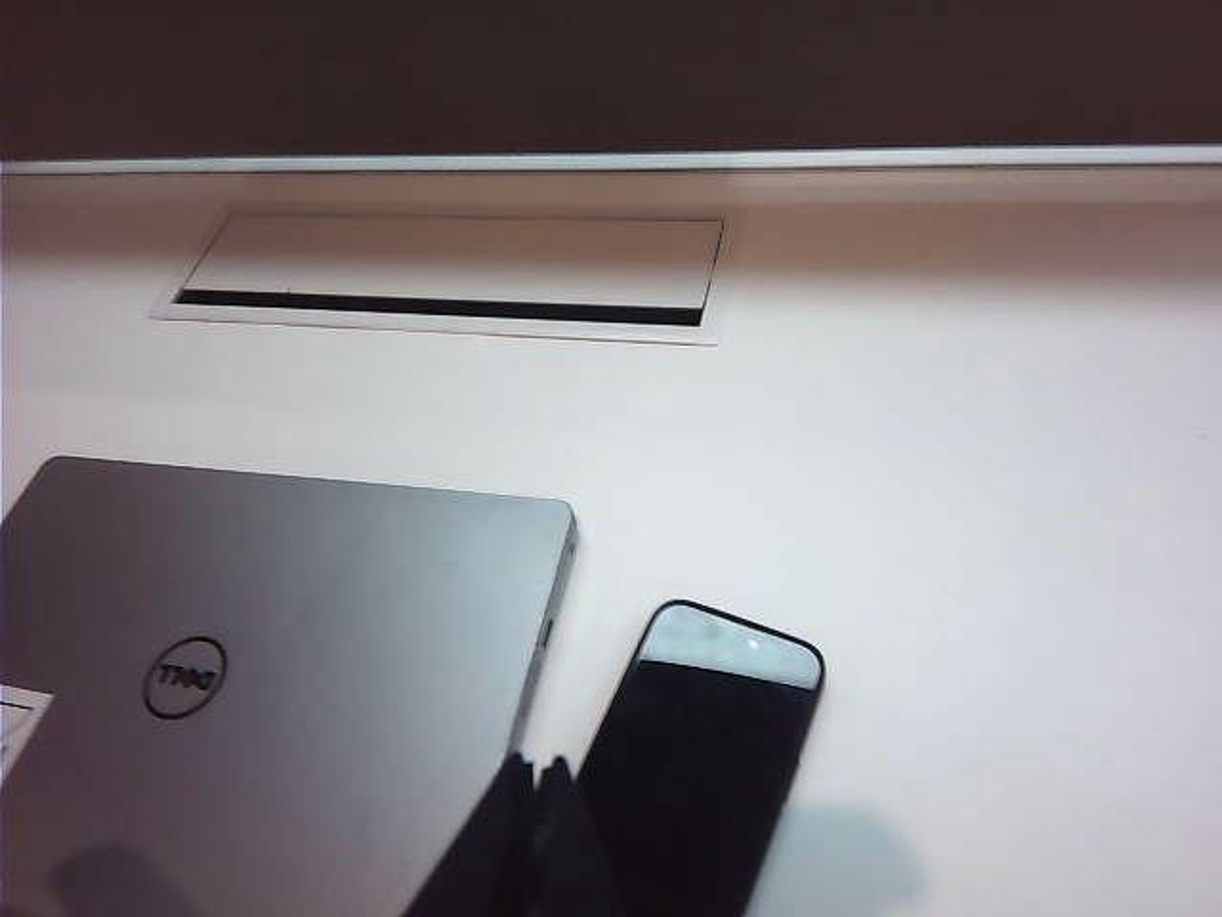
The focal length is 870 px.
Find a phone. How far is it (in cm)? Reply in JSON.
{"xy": [697, 765], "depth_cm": 35.1}
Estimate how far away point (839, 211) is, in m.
0.545
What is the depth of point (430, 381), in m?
0.520
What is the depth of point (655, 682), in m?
0.375
